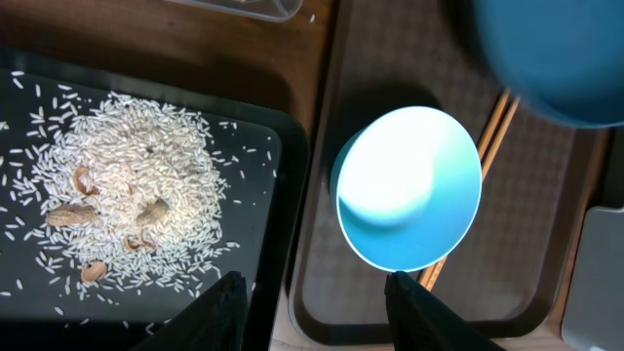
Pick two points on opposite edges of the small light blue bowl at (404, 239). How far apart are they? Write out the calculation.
Actual size: about 11.6 cm
Edge pixels: (340, 223), (478, 154)
Apparent size = sqrt((478 - 340)^2 + (223 - 154)^2) = 154 px
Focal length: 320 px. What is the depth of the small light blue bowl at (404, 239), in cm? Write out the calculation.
Distance from the camera = focal length * actual size / apparent size = 320 * 11.6 / 154 = 24.1 cm
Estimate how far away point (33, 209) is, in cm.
19.5
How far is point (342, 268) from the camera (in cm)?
26.8
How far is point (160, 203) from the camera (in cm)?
20.4
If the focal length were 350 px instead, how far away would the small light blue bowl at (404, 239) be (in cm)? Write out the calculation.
Distance from the camera = focal length * actual size / apparent size = 350 * 11.6 / 154 = 26.4 cm
